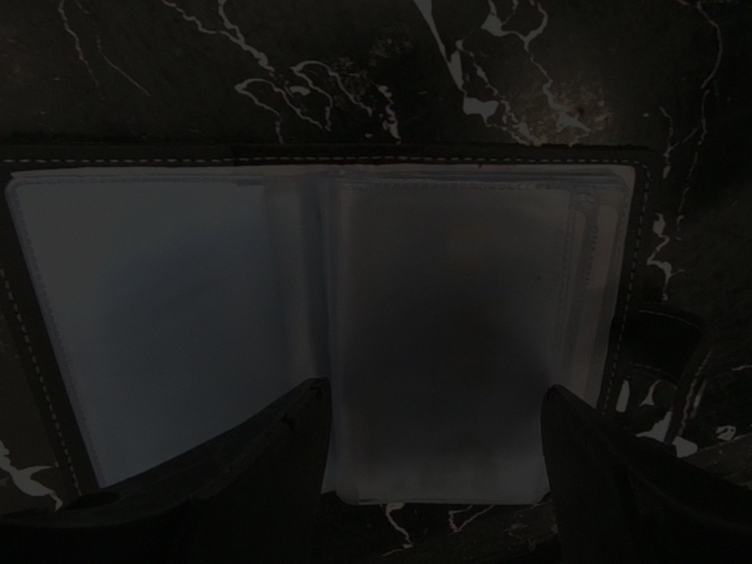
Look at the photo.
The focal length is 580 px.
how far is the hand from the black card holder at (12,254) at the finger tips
4.1in
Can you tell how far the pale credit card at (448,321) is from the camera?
5.6in
